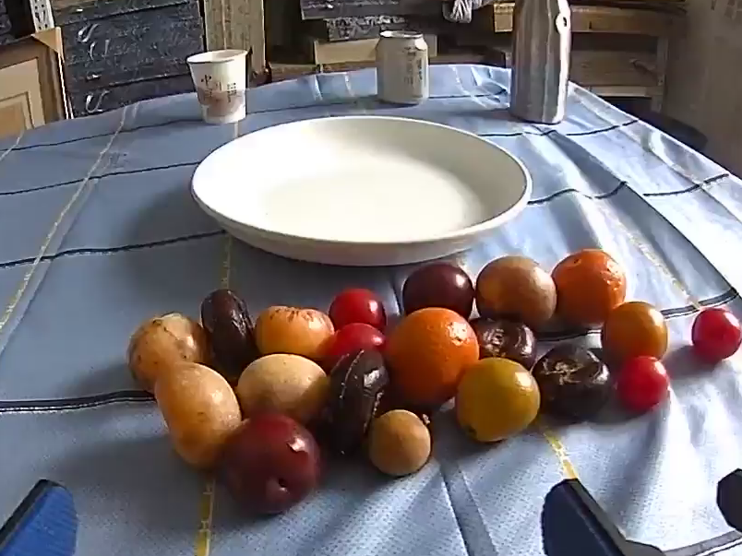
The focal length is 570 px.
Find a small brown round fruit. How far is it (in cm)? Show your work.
Position in the image: (400, 443)
Endpoints: (399, 409), (399, 476)
Apparent span = 476 - 409 = 67 px
Physical span ≈ 2.7 cm
Depth = focal length · physical span / apparent span = 570 · 2.7 / 67 = 23.0 cm
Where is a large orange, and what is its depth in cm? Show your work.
Position in the image: (431, 350)
Endpoints: (409, 313), (453, 394)
Apparent span = √((453 - 409)² + (394 - 313)²) = 92 px
Physical span ≈ 4.2 cm
Depth = focal length · physical span / apparent span = 570 · 4.2 / 92 = 26.0 cm
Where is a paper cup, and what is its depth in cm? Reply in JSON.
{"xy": [221, 72], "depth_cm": 61.1}
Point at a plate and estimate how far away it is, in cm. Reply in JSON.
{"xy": [328, 188], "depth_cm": 45.8}
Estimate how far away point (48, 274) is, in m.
0.396
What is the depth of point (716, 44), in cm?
123.6
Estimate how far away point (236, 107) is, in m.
0.648
